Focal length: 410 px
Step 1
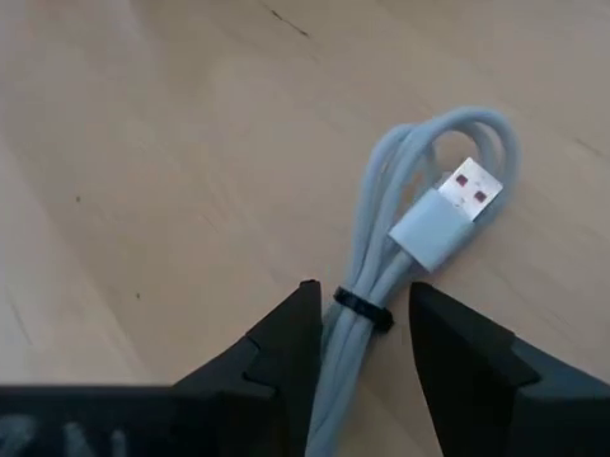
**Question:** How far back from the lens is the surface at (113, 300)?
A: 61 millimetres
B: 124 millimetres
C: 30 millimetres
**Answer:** B

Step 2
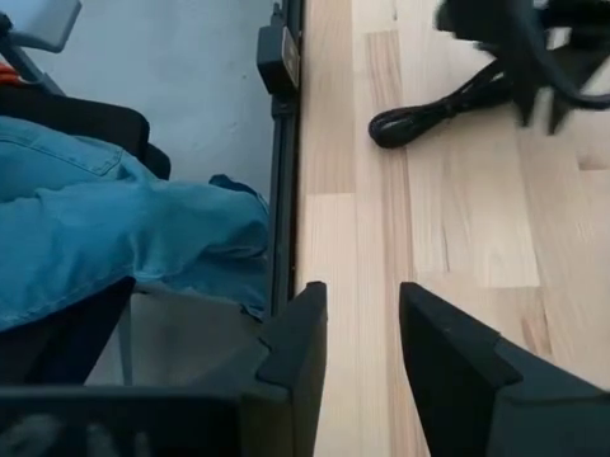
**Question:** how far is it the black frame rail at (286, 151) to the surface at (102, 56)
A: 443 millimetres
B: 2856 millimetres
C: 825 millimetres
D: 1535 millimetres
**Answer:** D

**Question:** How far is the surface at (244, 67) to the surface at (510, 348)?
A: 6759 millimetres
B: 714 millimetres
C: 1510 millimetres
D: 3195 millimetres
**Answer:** C

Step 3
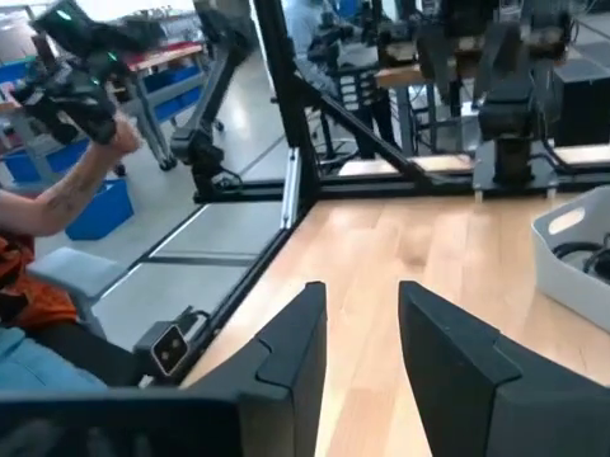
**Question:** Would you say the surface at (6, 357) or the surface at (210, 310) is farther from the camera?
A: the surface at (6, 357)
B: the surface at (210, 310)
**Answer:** A

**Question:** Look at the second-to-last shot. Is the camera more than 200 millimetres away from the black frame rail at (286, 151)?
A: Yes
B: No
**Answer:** A

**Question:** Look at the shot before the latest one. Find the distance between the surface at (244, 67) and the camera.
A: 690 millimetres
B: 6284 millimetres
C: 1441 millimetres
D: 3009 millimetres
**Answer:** C

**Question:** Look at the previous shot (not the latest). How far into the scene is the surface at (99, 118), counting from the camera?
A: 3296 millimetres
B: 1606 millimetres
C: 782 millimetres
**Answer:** C

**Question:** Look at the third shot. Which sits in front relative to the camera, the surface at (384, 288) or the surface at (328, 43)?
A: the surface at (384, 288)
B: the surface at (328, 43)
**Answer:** A

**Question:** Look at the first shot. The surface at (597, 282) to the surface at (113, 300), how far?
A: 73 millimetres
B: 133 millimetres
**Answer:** B

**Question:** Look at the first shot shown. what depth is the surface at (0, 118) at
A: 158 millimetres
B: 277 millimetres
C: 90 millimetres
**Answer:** A

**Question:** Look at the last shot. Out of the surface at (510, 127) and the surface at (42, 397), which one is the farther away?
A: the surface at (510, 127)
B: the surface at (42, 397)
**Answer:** A

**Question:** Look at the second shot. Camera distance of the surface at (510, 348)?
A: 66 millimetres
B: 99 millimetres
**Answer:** A

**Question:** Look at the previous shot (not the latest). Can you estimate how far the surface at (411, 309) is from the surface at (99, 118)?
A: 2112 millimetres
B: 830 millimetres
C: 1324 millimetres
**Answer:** B

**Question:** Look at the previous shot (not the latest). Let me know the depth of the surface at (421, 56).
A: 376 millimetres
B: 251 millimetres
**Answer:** A

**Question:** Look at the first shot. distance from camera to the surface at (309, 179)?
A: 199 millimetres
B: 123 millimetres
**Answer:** B

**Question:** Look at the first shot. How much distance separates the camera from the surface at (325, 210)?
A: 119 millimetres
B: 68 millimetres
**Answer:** A

